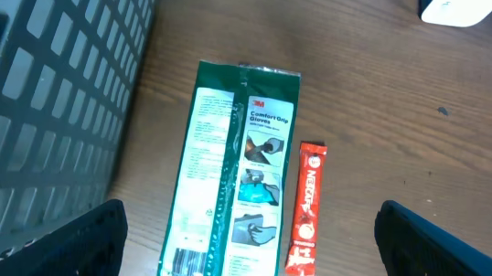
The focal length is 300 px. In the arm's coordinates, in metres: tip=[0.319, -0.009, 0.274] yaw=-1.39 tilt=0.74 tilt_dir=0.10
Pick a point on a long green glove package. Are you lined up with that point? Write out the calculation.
Long green glove package: at (223, 233)
Where the gripper would land if lowered vertically: (230, 201)
Offset right in the image ~ -0.006 m
Offset up in the image ~ -0.035 m
Image right, in the arm's axes = (cos(yaw), sin(yaw)) = (cos(-1.39), sin(-1.39)) = (0.180, -0.984)
Image up, in the arm's axes = (-sin(yaw), cos(yaw)) = (0.984, 0.180)
Move = offset right * image right + offset up * image up = -0.006 * (0.180, -0.984) + (-0.035) * (0.984, 0.180) = (-0.036, 0.000) m
Target = tip + move = (0.319, -0.009) + (-0.036, 0.000) = (0.283, -0.009) m
Distance to move = sqrt((-0.036)**2 + 0.000**2) = 0.036 m
Lined up (within 0.02 m)? 0.036 >= 0.02, so no
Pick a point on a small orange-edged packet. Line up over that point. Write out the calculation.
Small orange-edged packet: at (316, 153)
Where the gripper would land if lowered vertically: (230, 201)
Offset right in the image ~ 0.109 m
Offset up in the image ~ 0.060 m
Image right, in the arm's axes = (cos(yaw), sin(yaw)) = (cos(-1.39), sin(-1.39)) = (0.180, -0.984)
Image up, in the arm's axes = (-sin(yaw), cos(yaw)) = (0.984, 0.180)
Move = offset right * image right + offset up * image up = 0.109 * (0.180, -0.984) + 0.060 * (0.984, 0.180) = (0.079, -0.096) m
Target = tip + move = (0.319, -0.009) + (0.079, -0.096) = (0.398, -0.105) m
Distance to move = sqrt(0.079**2 + (-0.096)**2) = 0.124 m
Already lined up (within 0.02 m)? 0.124 >= 0.02, so no
